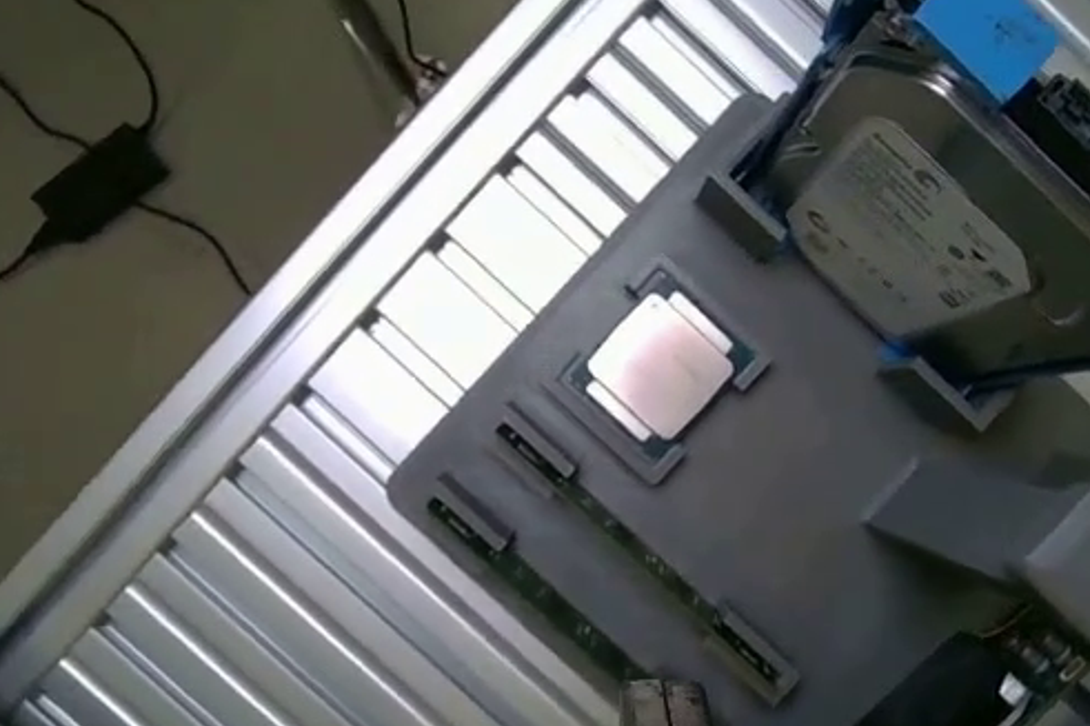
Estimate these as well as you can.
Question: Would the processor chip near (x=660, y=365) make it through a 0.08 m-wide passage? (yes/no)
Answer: Yes.

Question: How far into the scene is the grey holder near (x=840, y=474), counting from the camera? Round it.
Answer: 0.33 m.

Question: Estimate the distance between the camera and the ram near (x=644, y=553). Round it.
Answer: 0.33 m.

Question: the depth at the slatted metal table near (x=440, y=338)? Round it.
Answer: 0.34 m.

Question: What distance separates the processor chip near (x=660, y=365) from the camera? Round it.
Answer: 0.31 m.

